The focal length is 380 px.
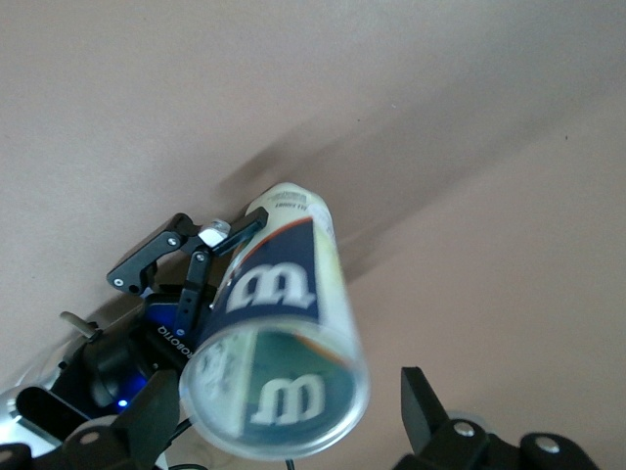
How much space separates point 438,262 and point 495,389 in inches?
7.57

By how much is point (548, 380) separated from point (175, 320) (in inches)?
16.65

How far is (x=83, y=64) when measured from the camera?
28.5cm

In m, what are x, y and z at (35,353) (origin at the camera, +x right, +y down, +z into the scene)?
(-0.293, 0.123, 0.393)

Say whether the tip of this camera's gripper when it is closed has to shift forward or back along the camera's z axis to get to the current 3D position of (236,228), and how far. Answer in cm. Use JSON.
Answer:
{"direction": "forward", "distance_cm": 7.5}

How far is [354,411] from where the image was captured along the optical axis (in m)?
0.150

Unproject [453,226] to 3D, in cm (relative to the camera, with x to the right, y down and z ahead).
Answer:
(12.9, -0.9, 35.2)

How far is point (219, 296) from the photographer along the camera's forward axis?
18.9 centimetres

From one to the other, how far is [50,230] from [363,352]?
0.330 metres

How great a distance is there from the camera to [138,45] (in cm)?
28.1

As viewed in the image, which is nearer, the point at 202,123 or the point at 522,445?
the point at 522,445

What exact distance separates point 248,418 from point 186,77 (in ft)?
0.822

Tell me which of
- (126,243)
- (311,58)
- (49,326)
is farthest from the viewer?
(49,326)

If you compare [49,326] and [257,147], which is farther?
[49,326]

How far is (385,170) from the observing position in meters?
0.328

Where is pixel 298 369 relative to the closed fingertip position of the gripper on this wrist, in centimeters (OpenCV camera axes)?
(0.3, 0.1, 0.8)

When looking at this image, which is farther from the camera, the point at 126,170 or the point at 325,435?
the point at 126,170

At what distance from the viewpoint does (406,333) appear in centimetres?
40.2

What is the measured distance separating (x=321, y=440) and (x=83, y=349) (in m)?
0.204

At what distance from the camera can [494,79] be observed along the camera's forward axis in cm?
30.0

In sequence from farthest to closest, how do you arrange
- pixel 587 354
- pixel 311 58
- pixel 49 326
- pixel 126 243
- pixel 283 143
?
pixel 587 354
pixel 49 326
pixel 126 243
pixel 283 143
pixel 311 58

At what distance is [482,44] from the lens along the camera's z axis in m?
0.290

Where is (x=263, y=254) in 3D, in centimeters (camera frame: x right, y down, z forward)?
(-2.6, 0.9, 19.3)

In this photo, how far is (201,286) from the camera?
25.0 cm

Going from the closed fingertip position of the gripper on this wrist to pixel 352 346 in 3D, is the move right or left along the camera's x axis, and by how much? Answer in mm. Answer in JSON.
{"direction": "right", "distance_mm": 25}

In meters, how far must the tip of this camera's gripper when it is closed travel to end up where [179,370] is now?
0.133

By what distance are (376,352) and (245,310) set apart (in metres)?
0.297
